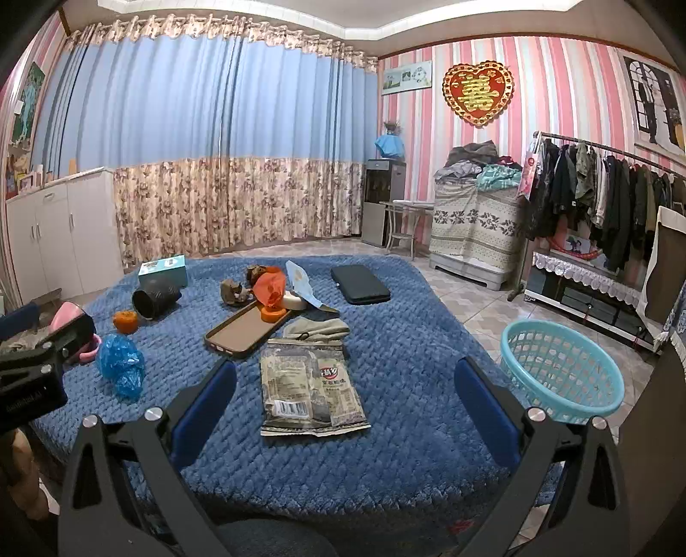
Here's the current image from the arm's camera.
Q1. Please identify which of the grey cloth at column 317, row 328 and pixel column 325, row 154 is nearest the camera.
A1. The grey cloth at column 317, row 328

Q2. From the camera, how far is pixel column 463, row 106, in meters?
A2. 2.10 metres

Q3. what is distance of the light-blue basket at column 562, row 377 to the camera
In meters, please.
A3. 0.36 metres

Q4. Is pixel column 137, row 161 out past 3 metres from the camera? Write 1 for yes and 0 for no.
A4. 0

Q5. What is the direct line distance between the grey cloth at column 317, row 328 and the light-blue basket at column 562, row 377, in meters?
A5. 0.48 metres

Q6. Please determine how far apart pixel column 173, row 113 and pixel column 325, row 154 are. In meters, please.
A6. 1.73 metres

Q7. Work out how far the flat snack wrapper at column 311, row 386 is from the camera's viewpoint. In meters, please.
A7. 0.24 metres

